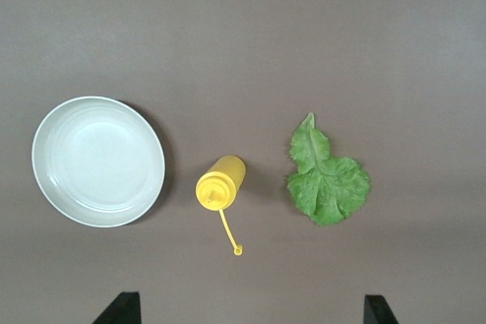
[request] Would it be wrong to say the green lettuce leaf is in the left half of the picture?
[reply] yes
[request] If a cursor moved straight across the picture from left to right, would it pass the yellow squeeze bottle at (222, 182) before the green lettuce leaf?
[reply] yes
